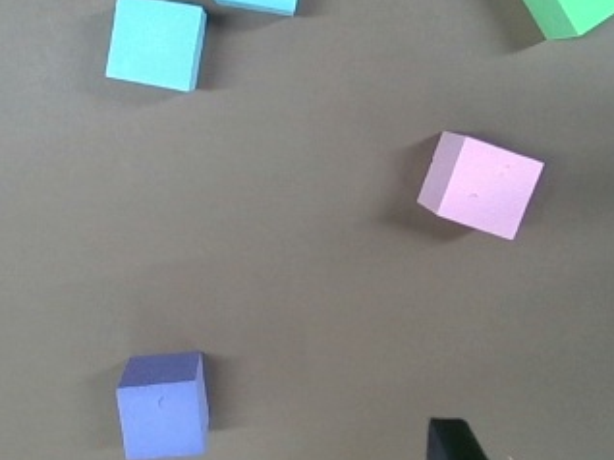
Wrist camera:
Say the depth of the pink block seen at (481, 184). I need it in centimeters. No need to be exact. It's 53 cm away.
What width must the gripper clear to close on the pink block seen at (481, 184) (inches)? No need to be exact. Just about 3 in.
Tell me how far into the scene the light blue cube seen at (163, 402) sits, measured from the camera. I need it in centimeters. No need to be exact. 56 cm, roughly.
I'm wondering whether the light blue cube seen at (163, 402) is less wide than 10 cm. yes
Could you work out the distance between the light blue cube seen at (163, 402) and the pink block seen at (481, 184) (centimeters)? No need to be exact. 28 cm or so.
